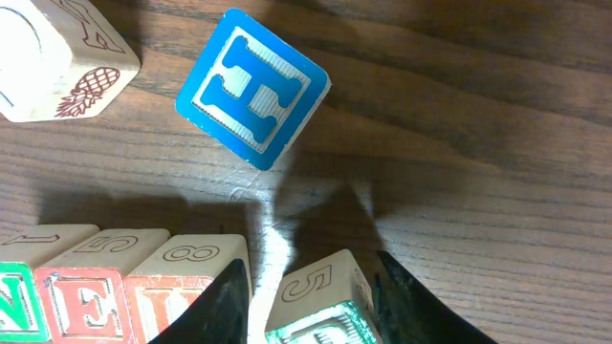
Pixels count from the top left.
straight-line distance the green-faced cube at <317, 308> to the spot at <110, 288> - 6.5 centimetres.
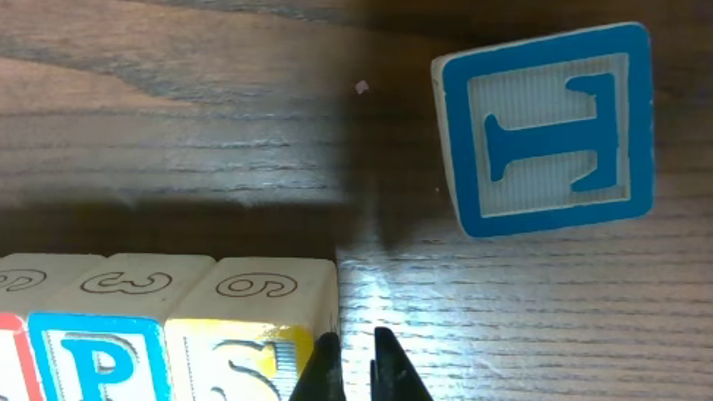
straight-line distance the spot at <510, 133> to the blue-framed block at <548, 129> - 0.6 centimetres.
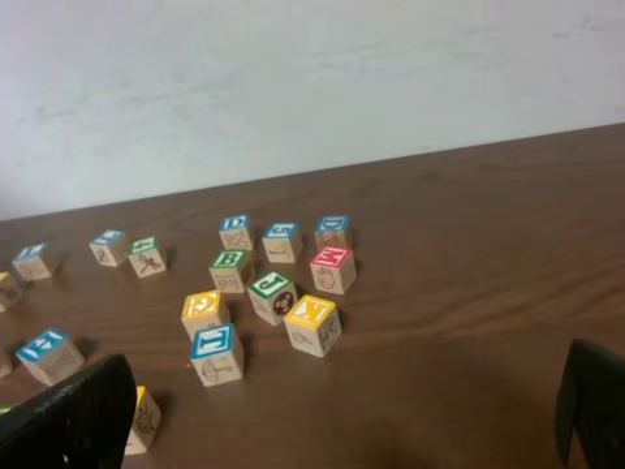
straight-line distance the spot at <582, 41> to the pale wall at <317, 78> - 34.8 centimetres.
